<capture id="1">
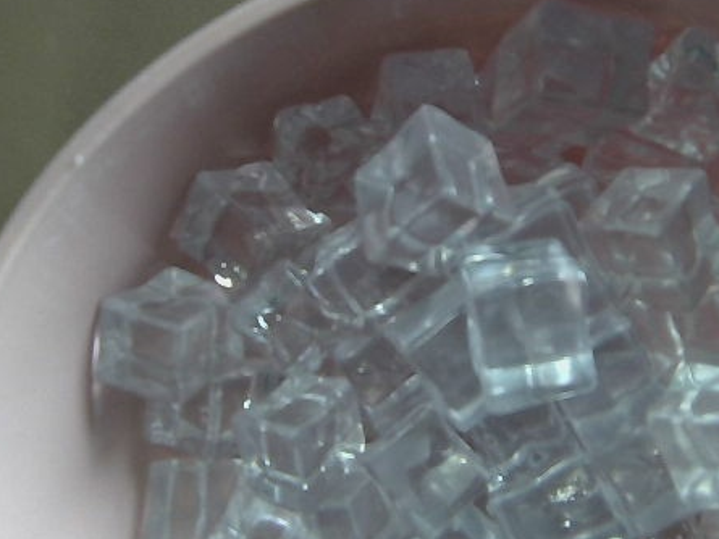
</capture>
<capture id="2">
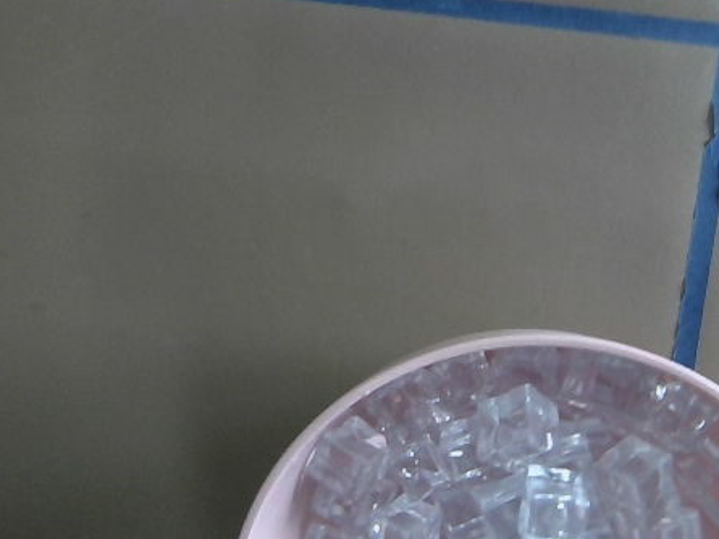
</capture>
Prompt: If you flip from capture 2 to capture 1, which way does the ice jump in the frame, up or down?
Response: Up

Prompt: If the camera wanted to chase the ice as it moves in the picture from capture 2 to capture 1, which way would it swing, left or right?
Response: Left

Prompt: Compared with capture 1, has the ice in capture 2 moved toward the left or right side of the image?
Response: Right

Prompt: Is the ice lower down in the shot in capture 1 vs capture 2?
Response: No

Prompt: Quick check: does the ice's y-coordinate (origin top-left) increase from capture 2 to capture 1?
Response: No

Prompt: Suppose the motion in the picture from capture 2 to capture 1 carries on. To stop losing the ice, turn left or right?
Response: Left

